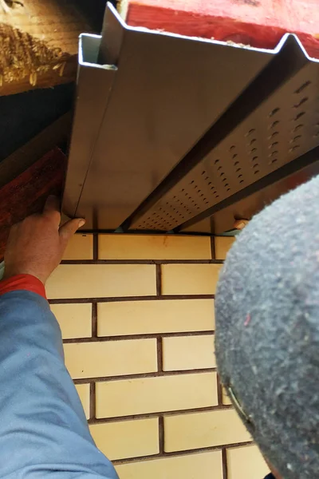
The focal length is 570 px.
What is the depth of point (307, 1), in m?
0.605
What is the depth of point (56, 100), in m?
0.869
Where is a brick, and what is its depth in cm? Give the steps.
Pixel: (155, 394)
Edges: (96, 401), (216, 388)
Apparent size = sqrt((216 - 96)**2 + (401 - 388)**2) = 121 px
Physical size ~ 24.5 cm
Depth = focal length * physical size / apparent size = 570 * 24.5 / 121 = 115.4 cm
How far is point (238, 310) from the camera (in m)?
0.568
